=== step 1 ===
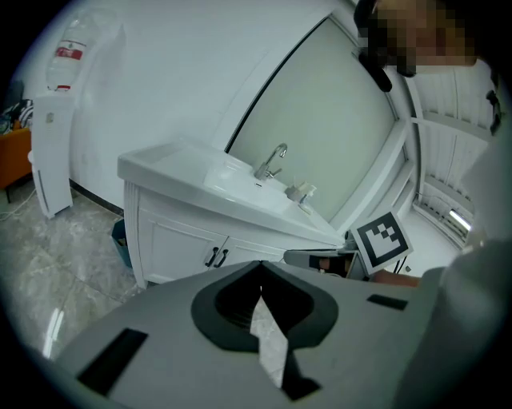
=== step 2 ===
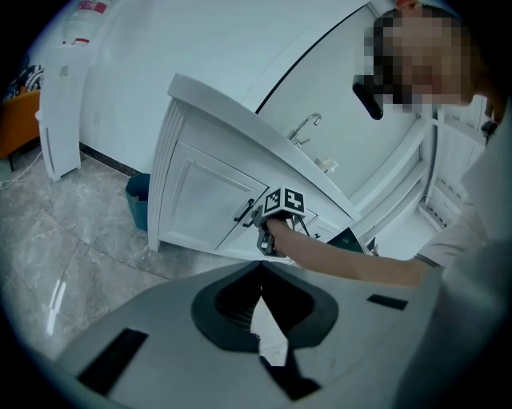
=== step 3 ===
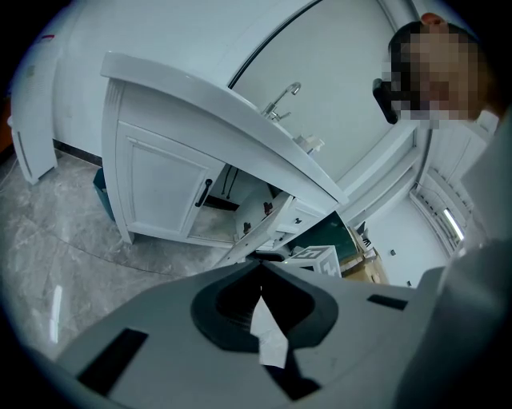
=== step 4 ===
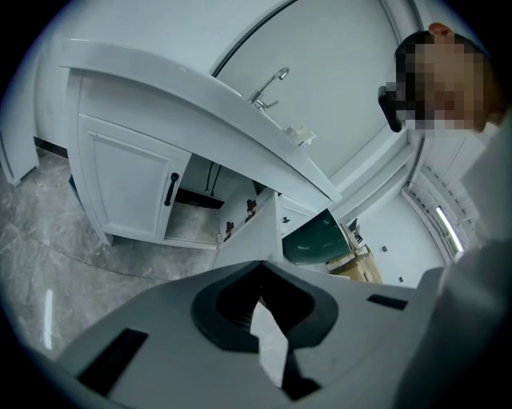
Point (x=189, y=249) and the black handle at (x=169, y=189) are 58 cm apart.
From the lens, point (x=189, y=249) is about 68 cm away.
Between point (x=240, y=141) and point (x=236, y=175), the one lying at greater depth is point (x=236, y=175).
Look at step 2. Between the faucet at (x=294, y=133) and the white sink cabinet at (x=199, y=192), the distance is 64 cm.
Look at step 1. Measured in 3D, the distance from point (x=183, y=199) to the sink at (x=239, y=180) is 44 cm.
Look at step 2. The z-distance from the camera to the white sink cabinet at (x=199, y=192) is 36 cm.
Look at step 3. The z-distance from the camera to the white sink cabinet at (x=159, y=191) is 31 cm.
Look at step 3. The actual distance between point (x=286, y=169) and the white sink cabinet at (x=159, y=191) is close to 40 cm.
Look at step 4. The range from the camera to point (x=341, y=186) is 133 cm.
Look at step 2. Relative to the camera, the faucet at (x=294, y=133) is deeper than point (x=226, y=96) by 47 cm.
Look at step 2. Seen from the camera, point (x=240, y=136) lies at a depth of 27 cm.
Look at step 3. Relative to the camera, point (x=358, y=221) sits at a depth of 236 cm.
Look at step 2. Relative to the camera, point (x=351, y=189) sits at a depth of 134 cm.
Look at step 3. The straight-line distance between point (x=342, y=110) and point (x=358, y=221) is 263 cm.
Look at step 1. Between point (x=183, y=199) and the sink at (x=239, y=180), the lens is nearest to point (x=183, y=199).
